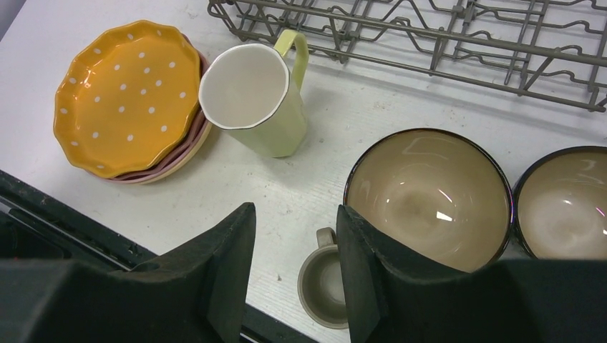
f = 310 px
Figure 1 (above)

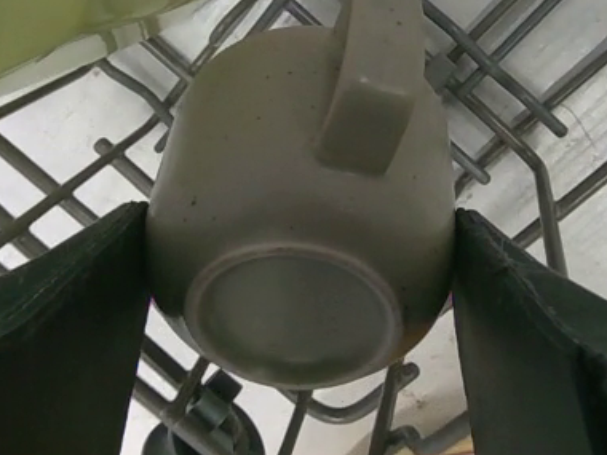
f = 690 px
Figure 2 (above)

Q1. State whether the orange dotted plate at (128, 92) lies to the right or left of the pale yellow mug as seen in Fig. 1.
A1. left

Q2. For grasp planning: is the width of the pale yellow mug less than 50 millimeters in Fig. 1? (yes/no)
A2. no

